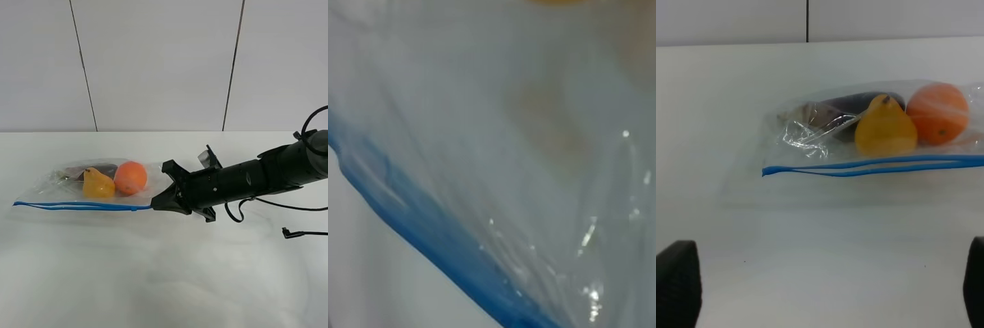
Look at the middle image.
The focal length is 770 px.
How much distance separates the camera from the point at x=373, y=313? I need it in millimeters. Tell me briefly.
Its depth is about 567 millimeters.

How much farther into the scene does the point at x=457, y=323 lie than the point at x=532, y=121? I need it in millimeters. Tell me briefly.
About 99 millimeters.

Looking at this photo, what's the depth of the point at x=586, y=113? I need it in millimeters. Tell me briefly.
About 297 millimeters from the camera.

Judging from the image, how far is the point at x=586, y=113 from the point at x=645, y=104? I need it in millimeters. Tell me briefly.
Somewhere around 38 millimeters.

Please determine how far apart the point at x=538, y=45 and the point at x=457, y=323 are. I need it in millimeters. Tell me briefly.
roughly 181 millimeters

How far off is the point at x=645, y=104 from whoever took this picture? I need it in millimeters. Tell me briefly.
Roughly 262 millimeters from the viewpoint.

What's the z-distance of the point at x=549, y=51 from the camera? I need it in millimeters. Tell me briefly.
317 millimeters, roughly.

